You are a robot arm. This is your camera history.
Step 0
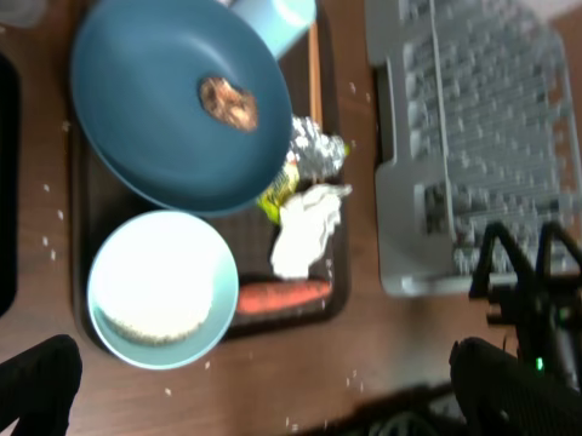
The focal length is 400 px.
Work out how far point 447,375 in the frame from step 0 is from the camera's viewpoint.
Point 447,375 in the frame from step 0 sits 595 millimeters from the camera.

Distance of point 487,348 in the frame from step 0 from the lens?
Point 487,348 in the frame from step 0 sits 90 millimeters from the camera.

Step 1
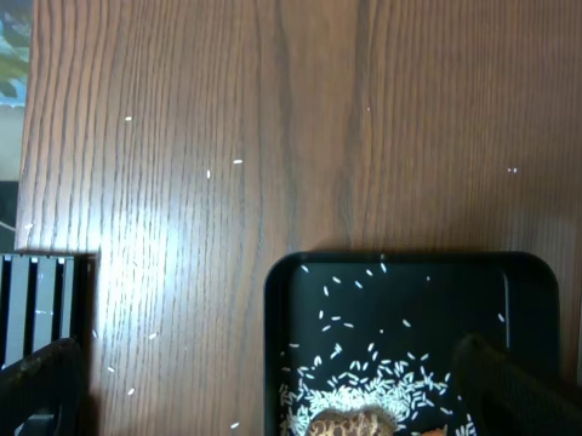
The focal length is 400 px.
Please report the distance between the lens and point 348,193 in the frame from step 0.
Seen from the camera, point 348,193 in the frame from step 0 lies at a depth of 461 millimeters.

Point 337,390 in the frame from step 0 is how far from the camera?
The camera sees point 337,390 in the frame from step 0 at a depth of 457 millimeters.

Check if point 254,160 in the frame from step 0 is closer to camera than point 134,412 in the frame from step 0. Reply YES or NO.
NO

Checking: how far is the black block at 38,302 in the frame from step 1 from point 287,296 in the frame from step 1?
The segment joining the black block at 38,302 in the frame from step 1 and point 287,296 in the frame from step 1 has a length of 180 millimeters.

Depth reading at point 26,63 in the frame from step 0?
In camera coordinates, point 26,63 in the frame from step 0 has a depth of 294 millimeters.

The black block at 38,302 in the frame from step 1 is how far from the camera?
Measured from the camera, the black block at 38,302 in the frame from step 1 is 272 millimeters away.

